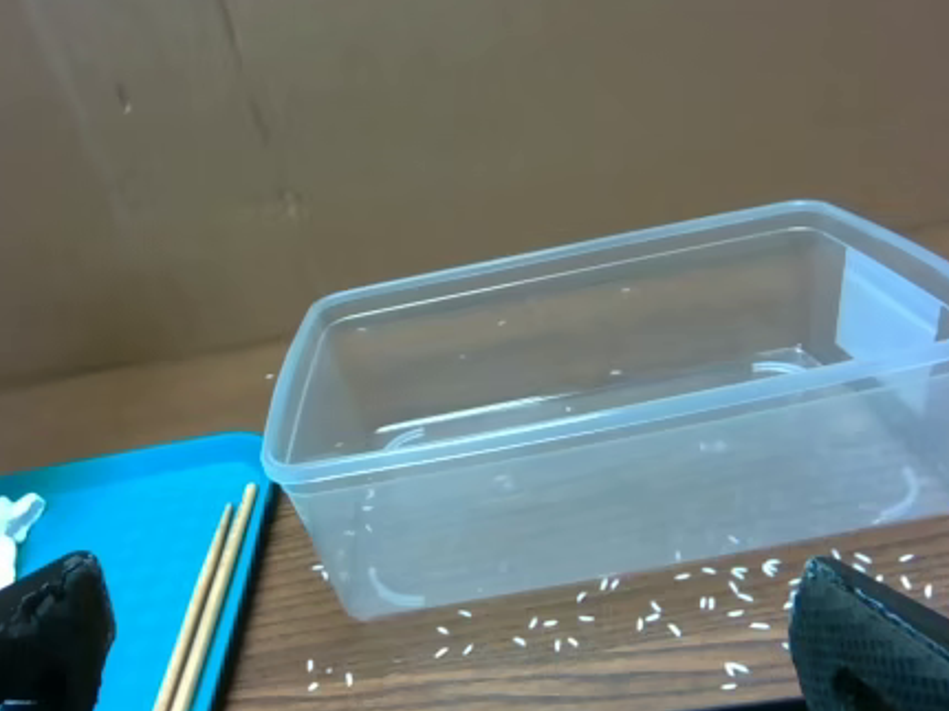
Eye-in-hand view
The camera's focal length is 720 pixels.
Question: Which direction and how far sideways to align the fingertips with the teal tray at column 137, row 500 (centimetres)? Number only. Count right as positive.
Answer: -20.3

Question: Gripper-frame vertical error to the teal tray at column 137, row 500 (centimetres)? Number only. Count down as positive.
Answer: 22.0

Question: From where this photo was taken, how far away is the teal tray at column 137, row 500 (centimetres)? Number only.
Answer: 46.2

